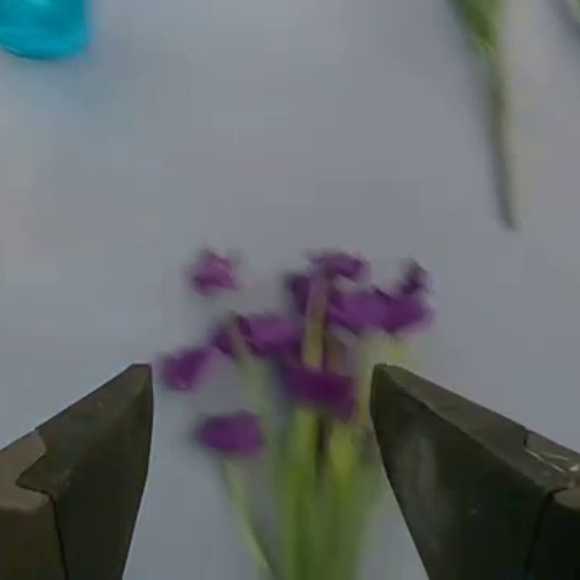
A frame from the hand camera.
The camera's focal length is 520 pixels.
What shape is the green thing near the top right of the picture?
It is long and thin, narrowing towards its lower end.

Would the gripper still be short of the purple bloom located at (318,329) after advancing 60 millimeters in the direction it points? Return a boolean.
True

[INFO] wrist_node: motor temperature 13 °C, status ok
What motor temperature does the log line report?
The log line reports a motor temperature of 13 °C.

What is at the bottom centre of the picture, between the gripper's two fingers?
It is a bunch of purple flowers with green stems.

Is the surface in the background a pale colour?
Yes, it is pale.

